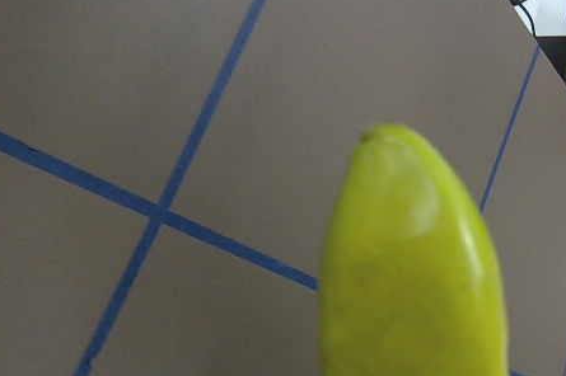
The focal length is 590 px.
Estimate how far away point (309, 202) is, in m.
0.51
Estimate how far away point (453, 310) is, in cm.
11.4
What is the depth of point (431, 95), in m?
0.61
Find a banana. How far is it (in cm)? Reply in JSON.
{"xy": [414, 332], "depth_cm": 11.4}
